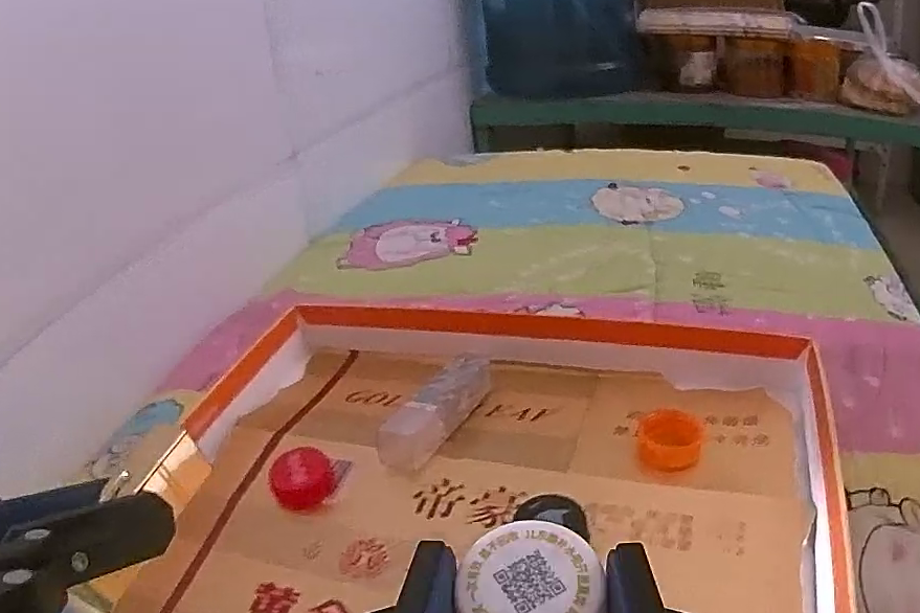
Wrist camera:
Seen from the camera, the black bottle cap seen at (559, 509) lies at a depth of twenty-five centimetres.
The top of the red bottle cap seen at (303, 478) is two centimetres above the table.
